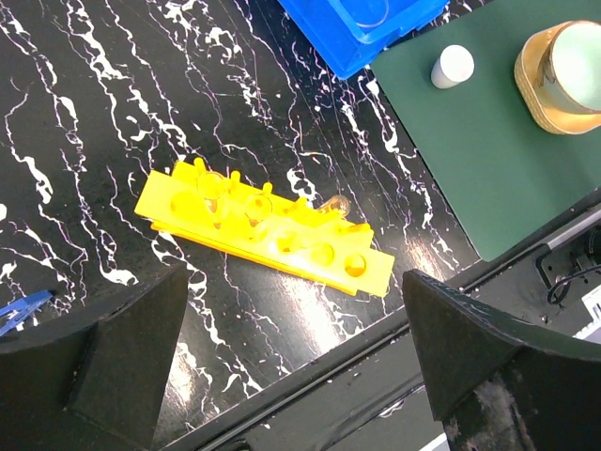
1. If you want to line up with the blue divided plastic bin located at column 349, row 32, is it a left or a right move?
right
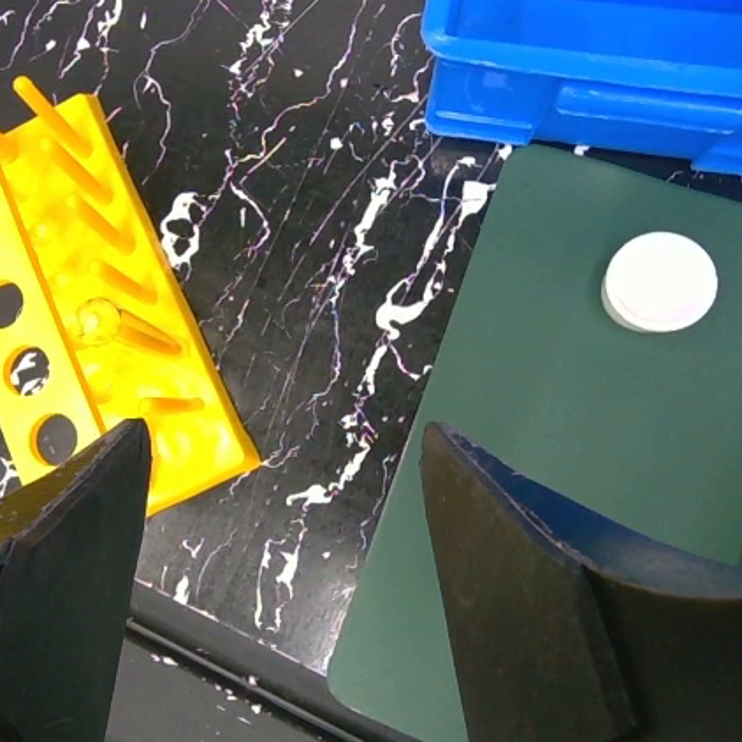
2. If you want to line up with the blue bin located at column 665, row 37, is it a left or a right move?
right
